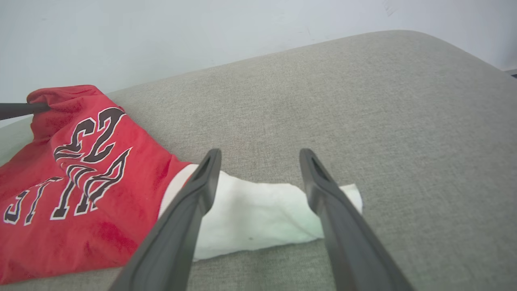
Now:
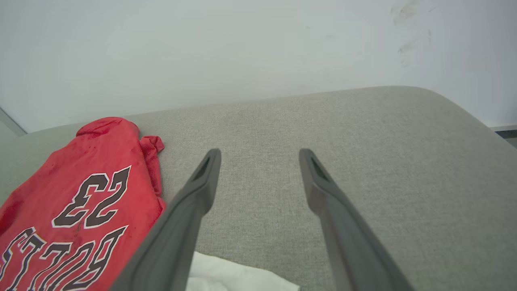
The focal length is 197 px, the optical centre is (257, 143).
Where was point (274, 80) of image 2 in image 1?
[252, 42]
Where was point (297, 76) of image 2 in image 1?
[276, 36]
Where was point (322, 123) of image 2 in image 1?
[301, 72]
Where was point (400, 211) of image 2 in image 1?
[392, 149]
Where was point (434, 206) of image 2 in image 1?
[430, 139]
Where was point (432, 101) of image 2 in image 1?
[421, 39]
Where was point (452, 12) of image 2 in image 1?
out of view
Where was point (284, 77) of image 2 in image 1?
[263, 39]
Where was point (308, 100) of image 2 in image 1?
[287, 53]
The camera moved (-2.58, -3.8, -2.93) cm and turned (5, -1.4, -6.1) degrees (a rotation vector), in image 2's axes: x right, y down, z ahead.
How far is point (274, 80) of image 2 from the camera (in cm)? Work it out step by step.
In image 1: (252, 42)
Lens distortion: small
Without the rotation = (252, 42) rotated by (-5, 1.4, 6.1) degrees = (266, 63)
Shift in y = 63 - 80 = -17 px
Pixels from centre = 63 - 143 = -80 px
Depth = (focal length * move down - pixels from centre * move ahead) / shift = (197 * (-3.8) - (-80) * (-2.93)) / (-17) = (-748.6 - 234.4) / (-17) = -983 / (-17) = 57.8 cm
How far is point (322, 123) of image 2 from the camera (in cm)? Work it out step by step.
In image 1: (301, 72)
Lens distortion: small
Without the rotation = (301, 72) rotated by (-5, 1.4, 6.1) degrees = (311, 96)
Shift in y = 96 - 123 = -27 px
Pixels from centre = 96 - 143 = -47 px
Depth = (focal length * move down - pixels from centre * move ahead) / shift = (197 * (-3.8) - (-47) * (-2.93)) / (-27) = (-748.6 - 137.71) / (-27) = -886.31 / (-27) = 32.8 cm
